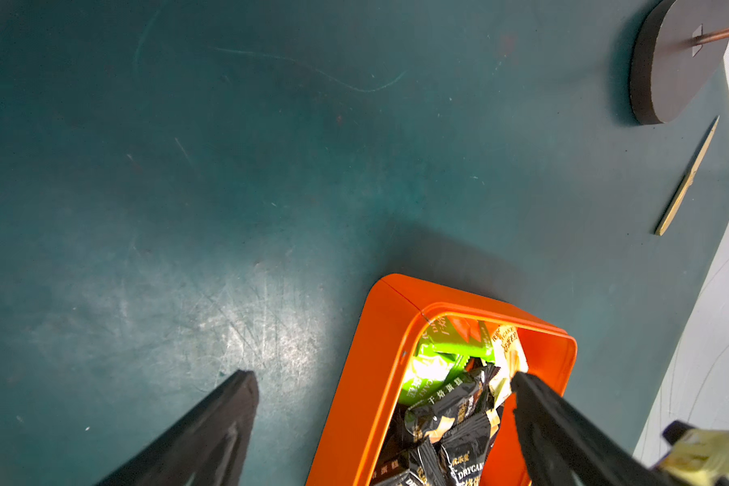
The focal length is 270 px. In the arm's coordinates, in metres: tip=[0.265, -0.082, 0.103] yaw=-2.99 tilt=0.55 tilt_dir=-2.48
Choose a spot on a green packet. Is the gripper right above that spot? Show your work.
Green packet: at (455, 335)
Going straight down, the gripper lands at: (317, 293)
Error right in the image ~ 0.081 m
Error up in the image ~ -0.031 m
Image right, in the arm's axes = (cos(yaw), sin(yaw)) = (cos(-2.99), sin(-2.99)) = (-0.989, -0.151)
Image up, in the arm's axes = (-sin(yaw), cos(yaw)) = (0.151, -0.989)
Move = error right * image right + error up * image up = 0.081 * (-0.989, -0.151) + (-0.031) * (0.151, -0.989) = (-0.085, 0.018) m
Goal = tip + move = (0.265, -0.082) + (-0.085, 0.018) = (0.180, -0.064) m
Length of the move = sqrt((-0.085)**2 + 0.018**2) = 0.087 m
Lined up (within 0.02 m)? 0.087 >= 0.02, so no
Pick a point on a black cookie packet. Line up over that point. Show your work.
Black cookie packet: at (411, 468)
Going straight down, the gripper lands at: (317, 293)
Error right in the image ~ 0.042 m
Error up in the image ~ -0.104 m
Image right, in the arm's axes = (cos(yaw), sin(yaw)) = (cos(-2.99), sin(-2.99)) = (-0.989, -0.151)
Image up, in the arm's axes = (-sin(yaw), cos(yaw)) = (0.151, -0.989)
Move = error right * image right + error up * image up = 0.042 * (-0.989, -0.151) + (-0.104) * (0.151, -0.989) = (-0.057, 0.097) m
Goal = tip + move = (0.265, -0.082) + (-0.057, 0.097) = (0.208, 0.015) m
Length of the move = sqrt((-0.057)**2 + 0.097**2) = 0.113 m
Lined up before moving (within 0.02 m)? 0.113 >= 0.02, so no
